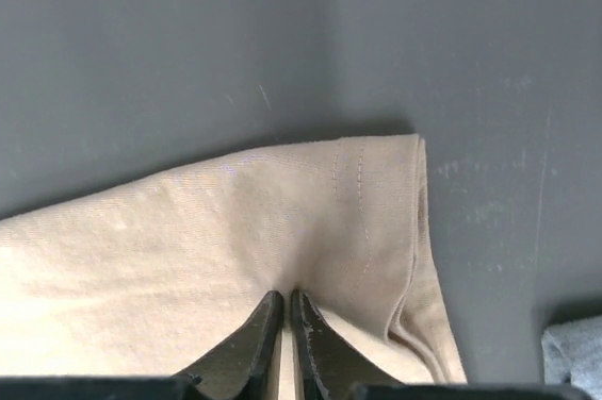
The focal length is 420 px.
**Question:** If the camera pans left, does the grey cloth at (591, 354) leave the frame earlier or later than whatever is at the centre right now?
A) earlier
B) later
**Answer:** A

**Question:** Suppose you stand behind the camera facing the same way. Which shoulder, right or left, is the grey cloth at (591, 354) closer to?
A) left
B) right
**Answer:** B

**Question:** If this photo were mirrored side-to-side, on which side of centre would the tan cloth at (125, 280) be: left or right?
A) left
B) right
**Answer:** B

